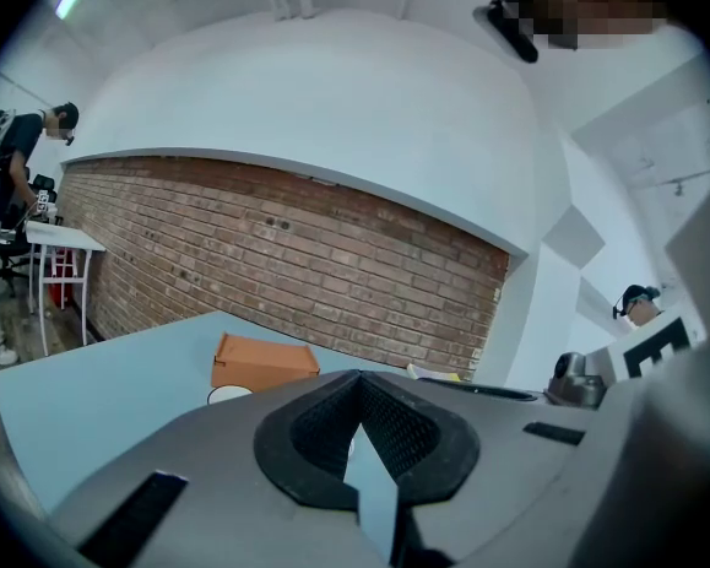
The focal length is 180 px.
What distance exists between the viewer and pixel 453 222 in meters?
0.689

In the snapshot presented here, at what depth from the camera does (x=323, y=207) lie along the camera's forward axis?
28.67 inches

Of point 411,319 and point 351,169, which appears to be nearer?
point 351,169

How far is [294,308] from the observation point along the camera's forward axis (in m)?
0.731

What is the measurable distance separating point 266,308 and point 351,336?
37.2cm

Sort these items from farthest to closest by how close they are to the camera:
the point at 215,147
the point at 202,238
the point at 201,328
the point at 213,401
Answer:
the point at 202,238 → the point at 215,147 → the point at 201,328 → the point at 213,401

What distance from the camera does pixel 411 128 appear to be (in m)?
0.597

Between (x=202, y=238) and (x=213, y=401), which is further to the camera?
(x=202, y=238)

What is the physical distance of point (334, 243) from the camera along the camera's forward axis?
73.5cm

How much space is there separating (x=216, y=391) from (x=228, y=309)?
0.619 meters

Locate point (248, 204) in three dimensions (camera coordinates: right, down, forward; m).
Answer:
(-0.468, -0.351, 0.711)

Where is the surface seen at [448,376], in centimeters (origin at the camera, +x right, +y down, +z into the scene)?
(42.3, 41.8, 73.9)

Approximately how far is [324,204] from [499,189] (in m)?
0.756

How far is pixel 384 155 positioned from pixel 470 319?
2.590 feet

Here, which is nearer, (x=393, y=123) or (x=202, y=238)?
(x=393, y=123)

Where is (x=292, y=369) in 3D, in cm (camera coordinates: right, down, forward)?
(-14.2, 19.5, 38.6)

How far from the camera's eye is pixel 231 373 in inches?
12.69

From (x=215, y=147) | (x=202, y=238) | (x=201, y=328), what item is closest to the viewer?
(x=201, y=328)

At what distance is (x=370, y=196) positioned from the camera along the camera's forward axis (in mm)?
737

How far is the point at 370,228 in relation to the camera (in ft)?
2.430

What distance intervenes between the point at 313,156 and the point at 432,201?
18.22 inches

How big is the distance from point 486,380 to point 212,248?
1.379 meters

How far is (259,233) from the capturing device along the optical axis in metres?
0.717
